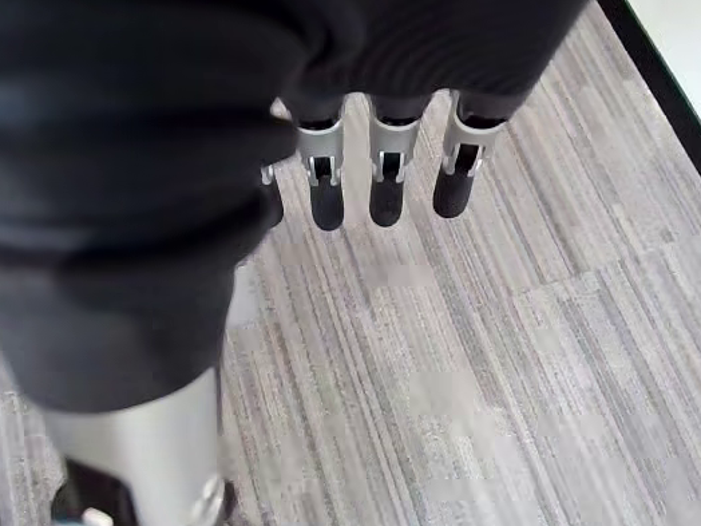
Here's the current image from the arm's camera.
Which is the more faraway one, point (335, 525) or point (138, 416)?
Answer:
Point (335, 525)
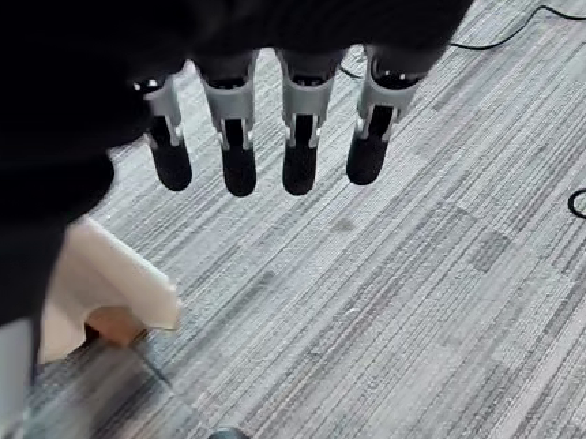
Which is the more faraway one, point (545, 191) or point (176, 184)?
Answer:
Point (545, 191)
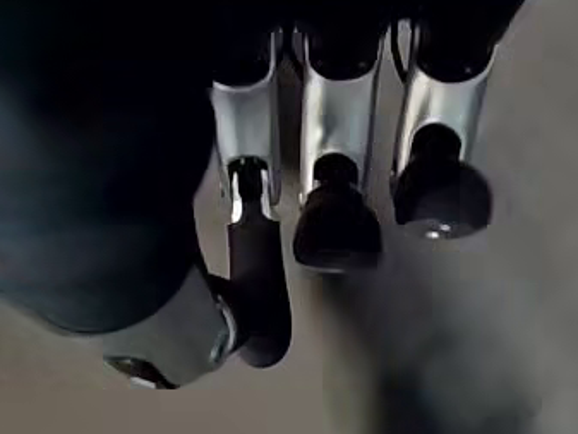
Which is the more faraway one, point (258, 177) or point (180, 297)?
Answer:
Point (258, 177)
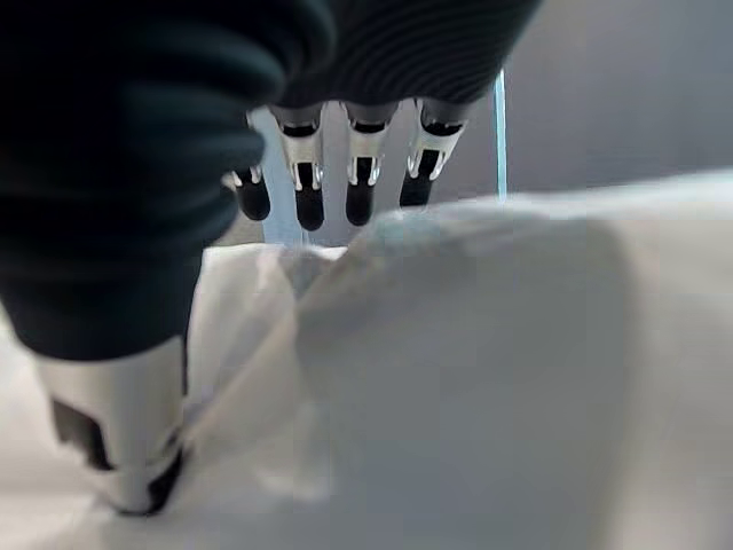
Which is the more faraway one, point (465, 116) or point (218, 221)?
Answer:
Point (465, 116)
